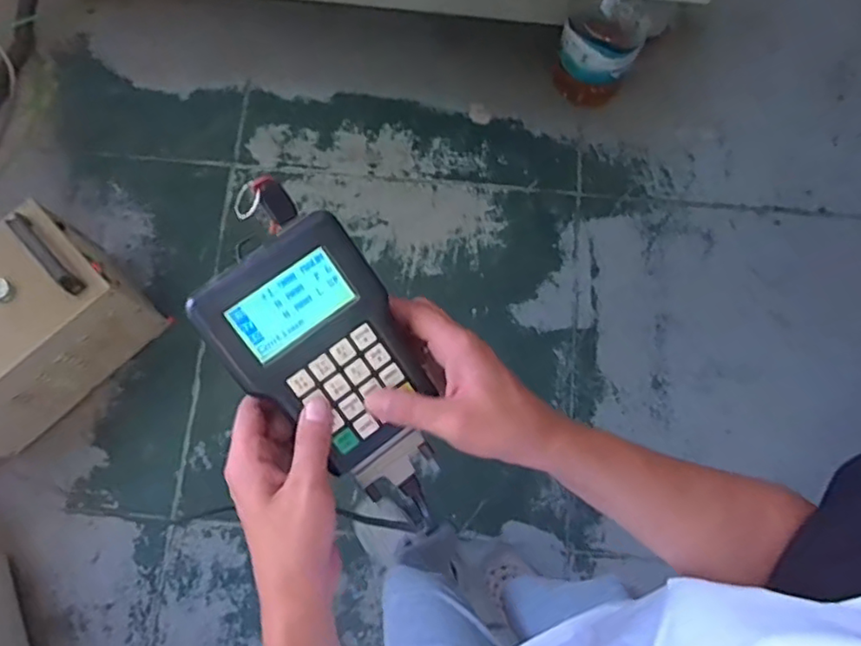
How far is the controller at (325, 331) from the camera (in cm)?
40.1
